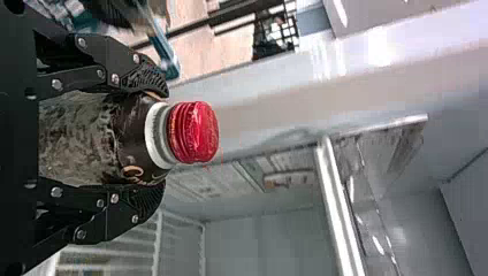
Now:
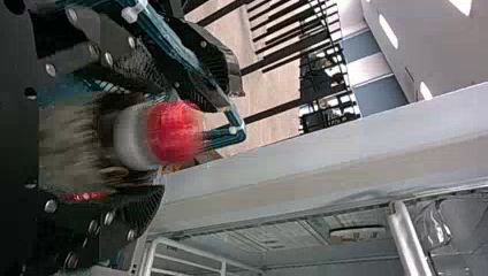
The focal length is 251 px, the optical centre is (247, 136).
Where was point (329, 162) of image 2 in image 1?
[261, 94]
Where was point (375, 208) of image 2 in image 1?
[305, 148]
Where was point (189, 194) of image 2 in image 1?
hidden
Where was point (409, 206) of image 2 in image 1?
[334, 144]
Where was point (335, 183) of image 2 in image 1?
[267, 118]
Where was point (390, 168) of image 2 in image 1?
[319, 102]
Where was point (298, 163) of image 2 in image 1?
[231, 95]
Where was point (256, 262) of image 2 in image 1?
[194, 214]
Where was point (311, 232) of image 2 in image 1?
[245, 178]
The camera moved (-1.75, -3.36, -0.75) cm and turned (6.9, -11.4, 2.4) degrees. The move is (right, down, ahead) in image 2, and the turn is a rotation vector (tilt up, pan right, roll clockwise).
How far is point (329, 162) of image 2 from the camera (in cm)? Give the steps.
Same point in image 1: (261, 94)
Lens distortion: small
With the camera's turn undone = (261, 94) rotated by (-6.9, 11.4, -2.4) degrees = (311, 122)
Shift in y = 122 - 162 = -40 px
Pixels from centre = 122 - 136 = -14 px
Depth = (focal length * move down - pixels from centre * move ahead) / shift = (251 * (-3.36) - (-14) * (-0.75)) / (-40) = (-843.36 - 10.5) / (-40) = -853.86 / (-40) = 21.3 cm
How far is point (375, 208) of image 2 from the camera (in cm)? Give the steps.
Same point in image 1: (305, 148)
Lens distortion: small
With the camera's turn undone = (305, 148) rotated by (-6.9, 11.4, -2.4) degrees = (363, 177)
Shift in y = 177 - 208 = -31 px
Pixels from centre = 177 - 136 = 41 px
Depth = (focal length * move down - pixels from centre * move ahead) / shift = (251 * (-3.36) - 41 * (-0.75)) / (-31) = (-843.36 - (-30.75)) / (-31) = -812.61 / (-31) = 26.2 cm
